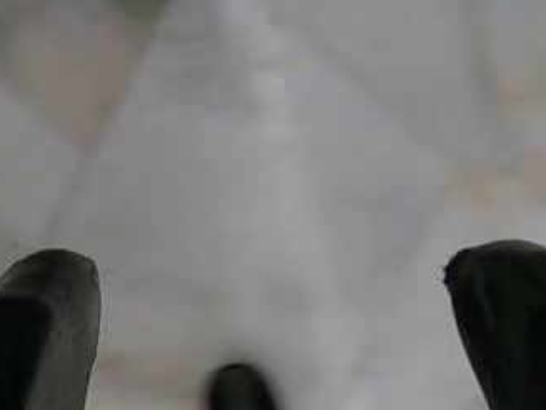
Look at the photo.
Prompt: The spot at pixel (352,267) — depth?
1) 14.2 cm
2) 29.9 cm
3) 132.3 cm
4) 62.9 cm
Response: 4

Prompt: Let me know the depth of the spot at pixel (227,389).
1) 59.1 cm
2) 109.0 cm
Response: 1

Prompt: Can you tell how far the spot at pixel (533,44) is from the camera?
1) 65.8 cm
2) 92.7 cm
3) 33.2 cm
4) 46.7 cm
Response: 1

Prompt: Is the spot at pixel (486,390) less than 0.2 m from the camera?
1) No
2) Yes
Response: 2

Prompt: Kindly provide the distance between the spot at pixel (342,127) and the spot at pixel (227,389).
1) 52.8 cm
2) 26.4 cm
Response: 2

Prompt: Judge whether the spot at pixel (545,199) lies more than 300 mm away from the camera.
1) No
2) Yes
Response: 2

